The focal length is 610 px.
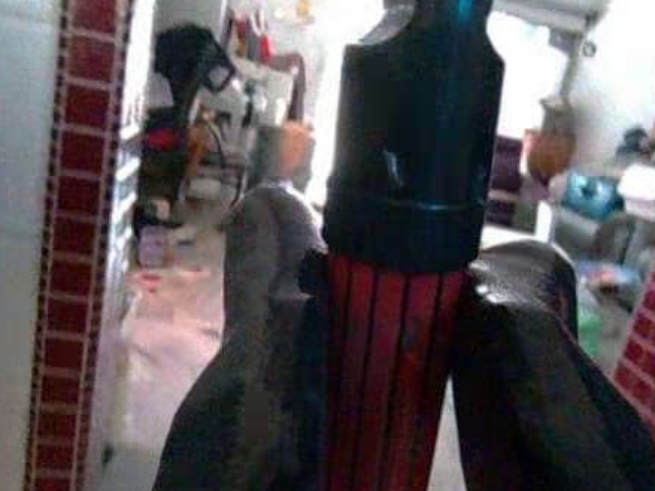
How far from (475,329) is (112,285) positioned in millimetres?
755

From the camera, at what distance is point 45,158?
66.1 cm

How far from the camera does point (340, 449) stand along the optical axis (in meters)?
0.090

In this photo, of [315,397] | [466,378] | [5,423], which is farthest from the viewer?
[5,423]

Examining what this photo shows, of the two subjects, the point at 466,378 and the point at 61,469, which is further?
the point at 61,469

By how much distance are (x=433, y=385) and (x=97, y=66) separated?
633 millimetres

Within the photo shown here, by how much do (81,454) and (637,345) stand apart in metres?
0.894

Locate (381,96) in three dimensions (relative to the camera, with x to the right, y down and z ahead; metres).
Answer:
(0.007, -0.018, 0.074)

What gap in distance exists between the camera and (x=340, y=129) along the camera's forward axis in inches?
3.02

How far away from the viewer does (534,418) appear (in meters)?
0.062

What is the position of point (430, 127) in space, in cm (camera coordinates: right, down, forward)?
(1.2, -1.4, 7.3)

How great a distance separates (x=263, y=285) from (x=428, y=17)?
4.3 cm

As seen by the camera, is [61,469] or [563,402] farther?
[61,469]

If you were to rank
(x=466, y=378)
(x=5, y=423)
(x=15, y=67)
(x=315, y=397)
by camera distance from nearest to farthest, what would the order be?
(x=315, y=397), (x=466, y=378), (x=15, y=67), (x=5, y=423)

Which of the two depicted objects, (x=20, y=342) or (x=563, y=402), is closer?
(x=563, y=402)

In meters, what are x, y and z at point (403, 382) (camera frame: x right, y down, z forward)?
(0.011, 0.019, 0.085)

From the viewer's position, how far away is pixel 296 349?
0.225 feet

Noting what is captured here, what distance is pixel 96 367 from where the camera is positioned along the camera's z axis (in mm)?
748

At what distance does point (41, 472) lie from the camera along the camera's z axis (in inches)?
30.67

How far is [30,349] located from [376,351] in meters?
0.746

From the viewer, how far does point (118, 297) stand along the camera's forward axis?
83.9 cm

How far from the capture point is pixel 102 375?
80.3cm
